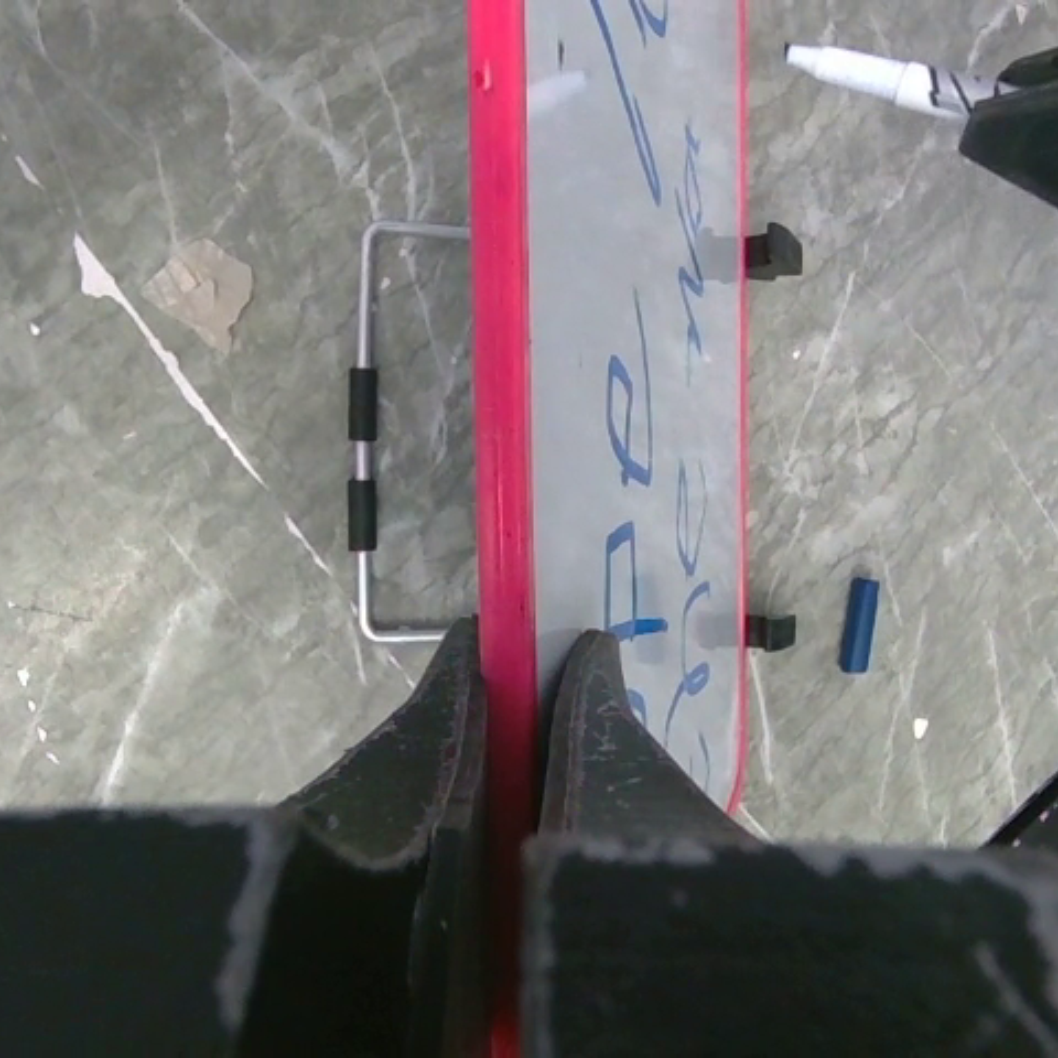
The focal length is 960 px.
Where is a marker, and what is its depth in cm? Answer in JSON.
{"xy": [915, 87], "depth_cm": 21.7}
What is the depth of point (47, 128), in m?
0.308
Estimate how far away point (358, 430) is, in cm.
34.3
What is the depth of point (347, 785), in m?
0.083
